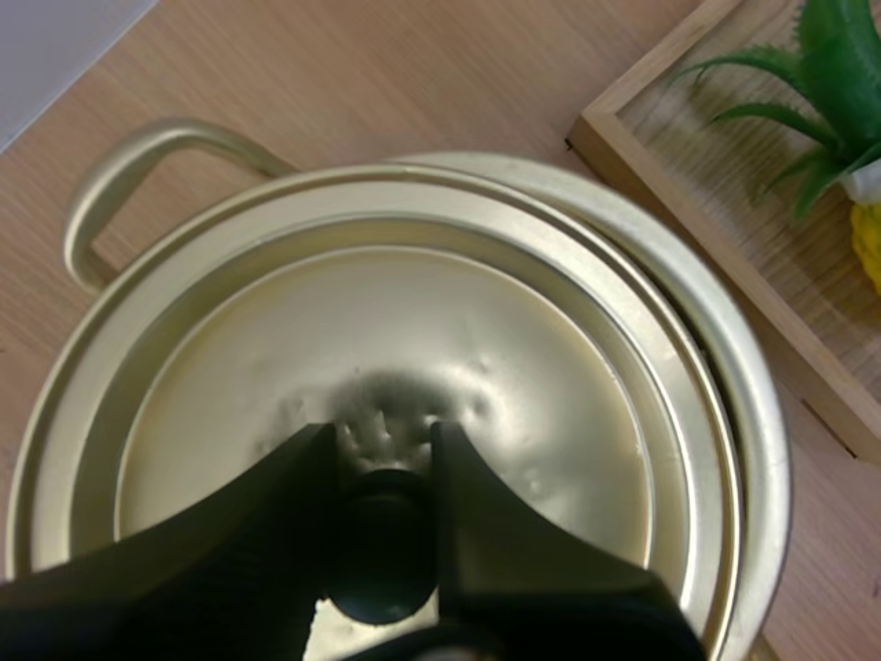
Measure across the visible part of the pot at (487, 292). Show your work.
Real span ≈ 17.3 cm
Opposite edges: (68, 344), (783, 427)
Apparent span = √((783 − 68)² + (427 − 344)²) = 720 px
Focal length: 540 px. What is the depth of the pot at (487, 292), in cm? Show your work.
Distance = focal length × real span ÷ apparent span = 540 × 17.3 ÷ 720 = 13.0 cm
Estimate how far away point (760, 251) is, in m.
0.188
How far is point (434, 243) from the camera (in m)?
0.135
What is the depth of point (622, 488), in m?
0.138
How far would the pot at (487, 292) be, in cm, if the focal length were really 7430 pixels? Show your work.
Distance = focal length × real span ÷ apparent span = 7430 × 17.3 ÷ 720 = 178.5 cm
